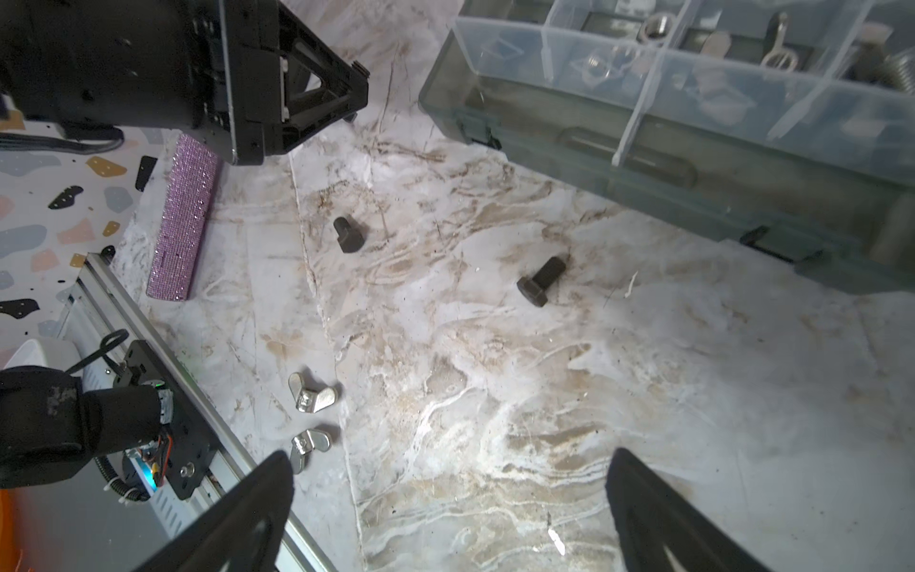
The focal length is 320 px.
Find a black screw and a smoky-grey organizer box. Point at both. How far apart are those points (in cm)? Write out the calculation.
Black screw: at (532, 287), depth ≈ 22.1 cm
Smoky-grey organizer box: at (757, 156), depth ≈ 20.1 cm
Difference in the image plane ≈ 15.7 cm
Depth difference = 22.1 - 20.1 = 2.0 cm
Distance = √(difference in the image plane² + depth difference²) = √(15.7² + 2.0²) = 15.8 cm
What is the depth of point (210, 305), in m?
0.379
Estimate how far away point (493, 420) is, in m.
0.240
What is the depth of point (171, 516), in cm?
34.9
